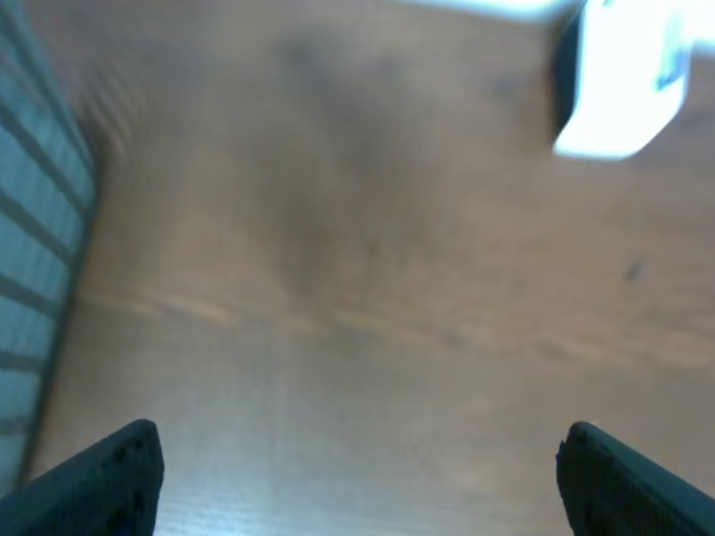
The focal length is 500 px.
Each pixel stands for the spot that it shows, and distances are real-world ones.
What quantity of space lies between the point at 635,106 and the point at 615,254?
129 mm

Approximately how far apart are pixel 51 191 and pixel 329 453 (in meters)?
0.259

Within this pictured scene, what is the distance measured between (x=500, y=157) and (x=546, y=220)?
2.84 inches

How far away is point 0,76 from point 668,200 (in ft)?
1.733

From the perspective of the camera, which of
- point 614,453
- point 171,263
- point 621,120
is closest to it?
point 614,453

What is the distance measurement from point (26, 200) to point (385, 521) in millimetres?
316

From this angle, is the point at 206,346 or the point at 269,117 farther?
the point at 269,117

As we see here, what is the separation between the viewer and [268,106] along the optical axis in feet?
1.466

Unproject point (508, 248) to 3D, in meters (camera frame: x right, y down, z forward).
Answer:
(0.133, -0.018, 0.442)

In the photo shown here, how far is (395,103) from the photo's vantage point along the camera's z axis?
46.6 centimetres

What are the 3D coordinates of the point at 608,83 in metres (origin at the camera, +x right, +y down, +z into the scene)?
(0.212, -0.156, 0.422)

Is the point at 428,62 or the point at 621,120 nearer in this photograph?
the point at 621,120

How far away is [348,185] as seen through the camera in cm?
43.7

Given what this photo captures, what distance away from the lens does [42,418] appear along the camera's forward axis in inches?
13.99

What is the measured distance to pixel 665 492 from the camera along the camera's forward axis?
0.219 feet

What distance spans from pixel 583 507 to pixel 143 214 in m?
0.393

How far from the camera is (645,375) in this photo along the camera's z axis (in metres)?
0.428

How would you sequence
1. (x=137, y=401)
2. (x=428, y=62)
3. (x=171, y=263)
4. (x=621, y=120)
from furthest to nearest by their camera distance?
1. (x=428, y=62)
2. (x=621, y=120)
3. (x=171, y=263)
4. (x=137, y=401)

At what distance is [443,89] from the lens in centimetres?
47.7

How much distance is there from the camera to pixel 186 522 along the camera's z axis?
0.350 m

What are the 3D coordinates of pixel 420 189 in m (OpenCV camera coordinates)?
(0.056, -0.070, 0.446)

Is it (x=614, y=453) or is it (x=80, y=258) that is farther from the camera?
(x=80, y=258)

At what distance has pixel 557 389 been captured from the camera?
41.4 cm
